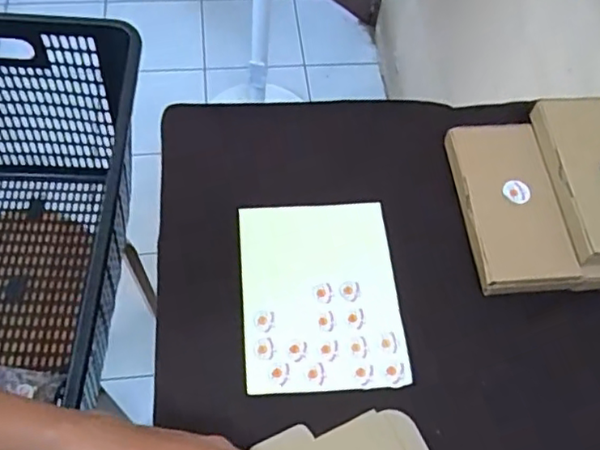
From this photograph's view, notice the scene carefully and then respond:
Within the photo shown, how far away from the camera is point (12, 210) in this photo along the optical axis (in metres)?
1.014

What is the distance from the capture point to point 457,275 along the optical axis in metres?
0.687

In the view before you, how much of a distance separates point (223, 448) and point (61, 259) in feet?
2.047

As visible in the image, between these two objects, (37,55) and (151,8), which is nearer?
(37,55)

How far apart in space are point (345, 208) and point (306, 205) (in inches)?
1.78

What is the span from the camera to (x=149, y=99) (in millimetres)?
1817

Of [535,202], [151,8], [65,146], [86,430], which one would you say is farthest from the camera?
[151,8]

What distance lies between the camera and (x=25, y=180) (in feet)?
3.387

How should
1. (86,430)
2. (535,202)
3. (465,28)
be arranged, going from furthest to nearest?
(465,28) > (535,202) > (86,430)

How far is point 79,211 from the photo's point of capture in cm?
102.1

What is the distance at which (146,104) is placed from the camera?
181.9 centimetres

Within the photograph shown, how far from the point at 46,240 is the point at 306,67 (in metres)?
1.064

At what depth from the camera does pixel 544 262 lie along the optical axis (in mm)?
640

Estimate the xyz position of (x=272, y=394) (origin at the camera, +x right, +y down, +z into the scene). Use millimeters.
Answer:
(-27, 165, 585)

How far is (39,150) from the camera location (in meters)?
1.021

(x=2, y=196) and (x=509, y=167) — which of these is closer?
(x=509, y=167)

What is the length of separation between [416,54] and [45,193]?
40.38 inches

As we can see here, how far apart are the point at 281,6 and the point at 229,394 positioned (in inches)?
62.16

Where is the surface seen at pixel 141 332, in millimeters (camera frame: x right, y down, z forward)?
(-390, 264, 1473)

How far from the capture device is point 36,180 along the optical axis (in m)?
1.034

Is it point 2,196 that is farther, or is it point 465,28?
point 465,28

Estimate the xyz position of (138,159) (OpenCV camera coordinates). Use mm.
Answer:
(-424, -172, 1565)

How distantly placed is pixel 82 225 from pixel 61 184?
0.280 ft
